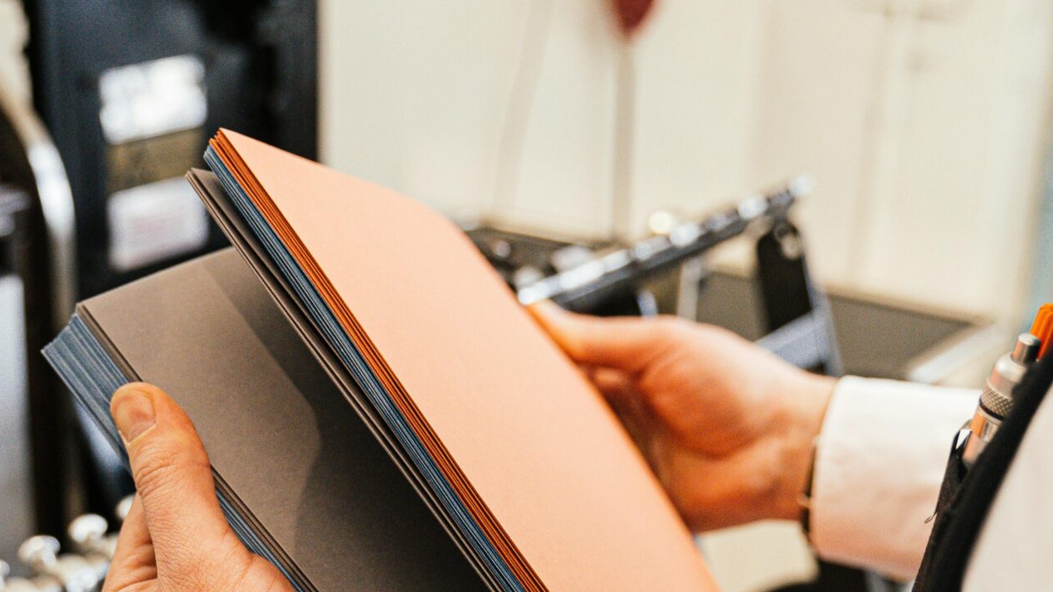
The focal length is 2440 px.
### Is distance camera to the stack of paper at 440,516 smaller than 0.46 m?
no

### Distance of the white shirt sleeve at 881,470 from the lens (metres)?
1.134

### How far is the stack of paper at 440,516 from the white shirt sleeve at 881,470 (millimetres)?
359

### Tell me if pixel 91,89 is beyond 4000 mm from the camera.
no

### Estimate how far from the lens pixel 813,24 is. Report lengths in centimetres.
242.8

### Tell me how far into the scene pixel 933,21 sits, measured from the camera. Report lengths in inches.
88.9

